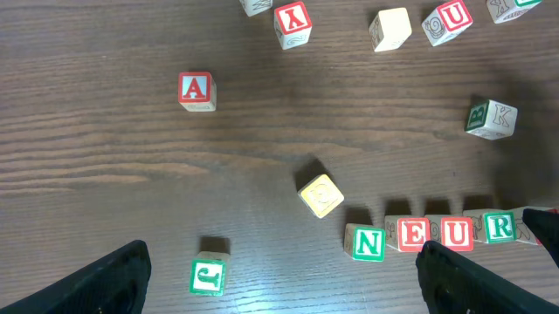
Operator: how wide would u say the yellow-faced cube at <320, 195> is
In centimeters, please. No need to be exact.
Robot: 3 centimeters.
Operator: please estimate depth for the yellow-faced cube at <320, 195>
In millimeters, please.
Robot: 260 millimeters.
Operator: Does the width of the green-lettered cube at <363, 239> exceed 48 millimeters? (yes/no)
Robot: No.
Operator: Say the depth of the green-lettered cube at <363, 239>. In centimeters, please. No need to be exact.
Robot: 26 centimeters.
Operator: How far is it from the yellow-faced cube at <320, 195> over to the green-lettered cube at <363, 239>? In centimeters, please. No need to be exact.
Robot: 6 centimeters.
